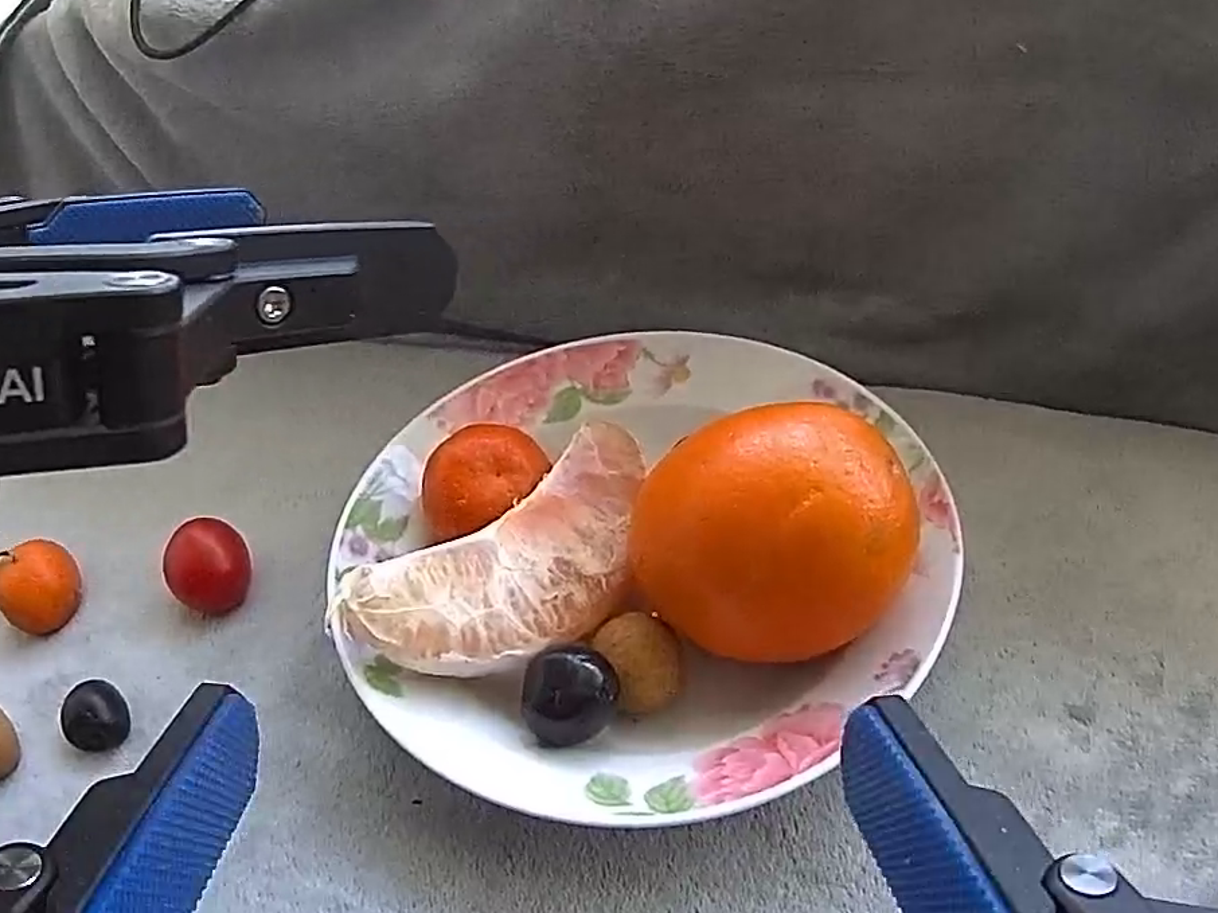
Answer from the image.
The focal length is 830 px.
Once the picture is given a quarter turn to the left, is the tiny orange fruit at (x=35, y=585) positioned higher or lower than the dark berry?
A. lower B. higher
A.
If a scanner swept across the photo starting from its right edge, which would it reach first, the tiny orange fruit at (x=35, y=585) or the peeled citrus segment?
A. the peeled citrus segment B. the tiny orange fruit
A.
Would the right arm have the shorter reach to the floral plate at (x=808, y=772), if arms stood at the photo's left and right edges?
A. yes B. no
A.
